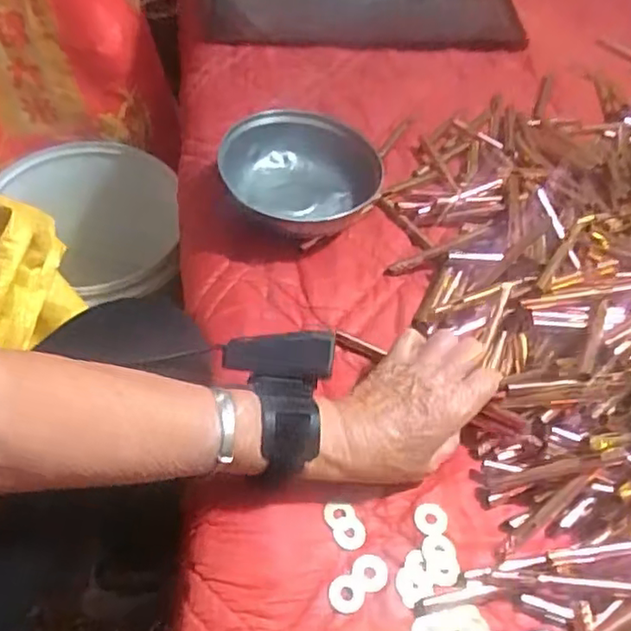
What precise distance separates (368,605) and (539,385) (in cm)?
19.7

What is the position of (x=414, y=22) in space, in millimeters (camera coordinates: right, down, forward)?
(122, -362, 785)

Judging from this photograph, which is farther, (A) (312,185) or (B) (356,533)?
(A) (312,185)

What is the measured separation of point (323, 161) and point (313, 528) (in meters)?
0.364

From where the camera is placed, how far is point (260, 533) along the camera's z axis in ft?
1.297

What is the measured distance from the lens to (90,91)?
0.855m

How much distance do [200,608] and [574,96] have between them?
29.55 inches

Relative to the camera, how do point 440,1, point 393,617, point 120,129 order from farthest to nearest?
1. point 120,129
2. point 440,1
3. point 393,617

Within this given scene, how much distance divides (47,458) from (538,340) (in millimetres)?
369

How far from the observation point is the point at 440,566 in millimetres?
400

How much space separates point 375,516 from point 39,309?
35.9 cm

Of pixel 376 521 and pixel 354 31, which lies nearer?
pixel 376 521

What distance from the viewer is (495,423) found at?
0.451 meters

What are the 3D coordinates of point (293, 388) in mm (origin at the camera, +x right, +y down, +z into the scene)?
(-15, 48, 400)

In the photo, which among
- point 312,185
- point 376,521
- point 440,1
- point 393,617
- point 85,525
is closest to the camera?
point 393,617

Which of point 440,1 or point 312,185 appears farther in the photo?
point 440,1

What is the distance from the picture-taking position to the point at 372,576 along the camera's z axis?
391 mm

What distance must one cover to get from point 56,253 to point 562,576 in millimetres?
488

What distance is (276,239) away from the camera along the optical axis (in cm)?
55.7

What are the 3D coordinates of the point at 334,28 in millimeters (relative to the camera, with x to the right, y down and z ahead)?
(24, -364, 800)

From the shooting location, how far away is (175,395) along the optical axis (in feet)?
1.215

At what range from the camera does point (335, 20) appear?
791 millimetres

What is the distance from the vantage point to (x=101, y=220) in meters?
0.890
